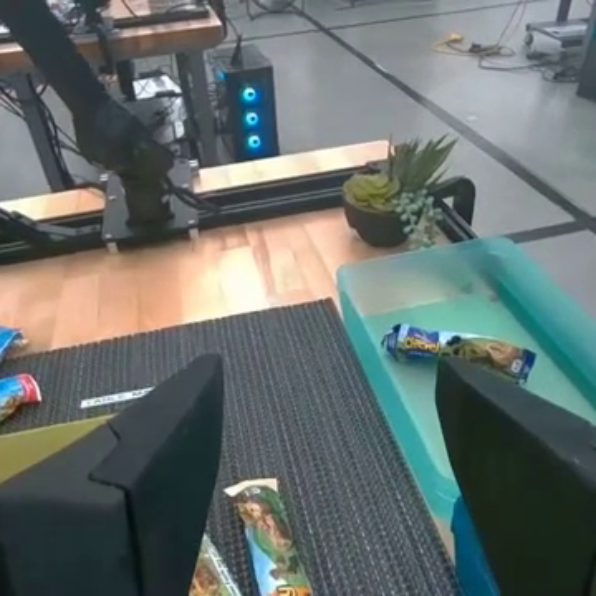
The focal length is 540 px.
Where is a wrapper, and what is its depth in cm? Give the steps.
Position in the image: (272, 563)
Endpoints: (249, 547), (291, 533)
Apparent size = sqrt((291 - 249)^2 + (547 - 533)^2) = 44 px
Actual size ≈ 3.1 cm
Depth = focal length * actual size / apparent size = 540 * 3.1 / 44 = 38.0 cm
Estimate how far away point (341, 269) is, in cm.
51.8
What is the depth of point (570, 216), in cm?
221.9
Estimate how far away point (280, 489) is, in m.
0.411
